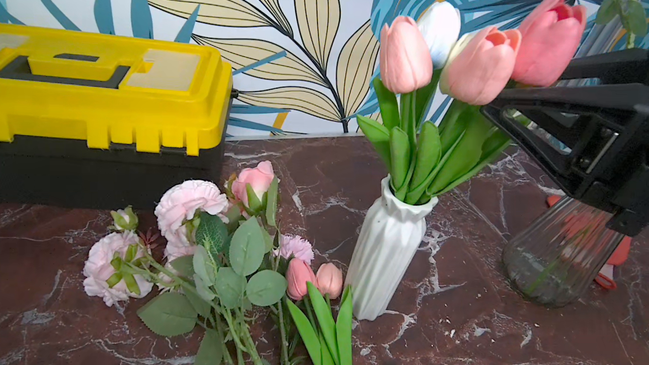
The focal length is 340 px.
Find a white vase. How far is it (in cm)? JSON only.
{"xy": [393, 230], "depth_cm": 32.2}
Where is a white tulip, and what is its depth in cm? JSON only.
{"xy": [439, 23], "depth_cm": 22.7}
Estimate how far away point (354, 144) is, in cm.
68.4
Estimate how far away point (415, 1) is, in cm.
60.3
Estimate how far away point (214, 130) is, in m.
0.397
